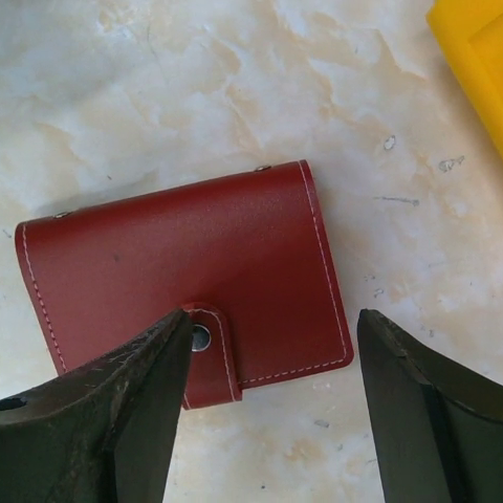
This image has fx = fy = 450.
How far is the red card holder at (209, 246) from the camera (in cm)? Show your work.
Actual span ≈ 10.5 cm
Edge pixels: (43, 330), (333, 265)
Apparent span = √((333 - 43)² + (330 - 265)²) = 297 px
Depth = focal length × actual span / apparent span = 450 × 10.5 / 297 = 15.9 cm
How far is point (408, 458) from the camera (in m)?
0.093
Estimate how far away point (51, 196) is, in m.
0.169
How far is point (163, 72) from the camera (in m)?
0.166
